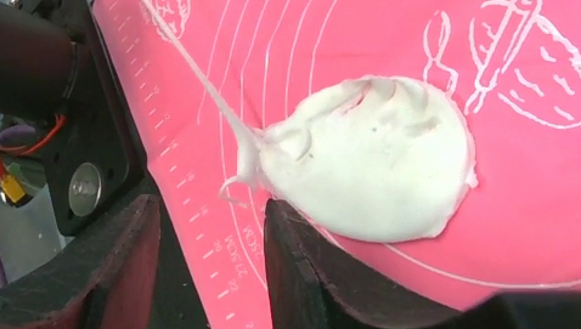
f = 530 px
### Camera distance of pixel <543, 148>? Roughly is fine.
Along the camera's viewing axis, pixel <543, 148> is 168 mm out.

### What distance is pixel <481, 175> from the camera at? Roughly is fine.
Measured from the camera, pixel <481, 175> is 177 mm away.

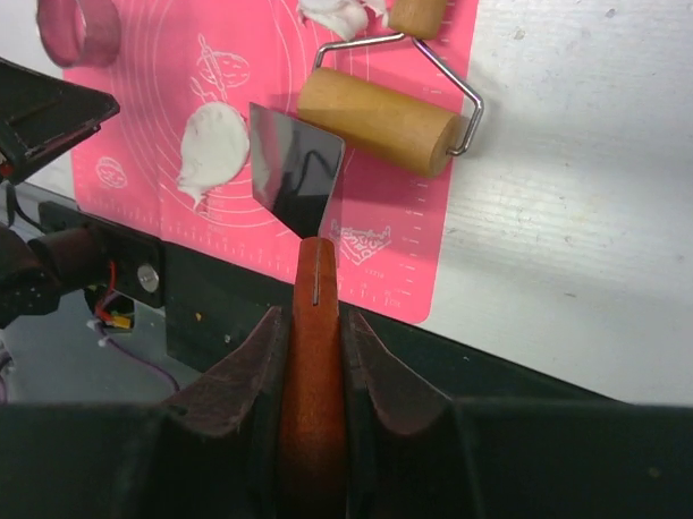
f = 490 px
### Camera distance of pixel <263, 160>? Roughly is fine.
Along the camera's viewing axis, pixel <263, 160> is 342 mm out.

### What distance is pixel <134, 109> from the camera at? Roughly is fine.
Measured from the camera, pixel <134, 109> is 432 mm away.

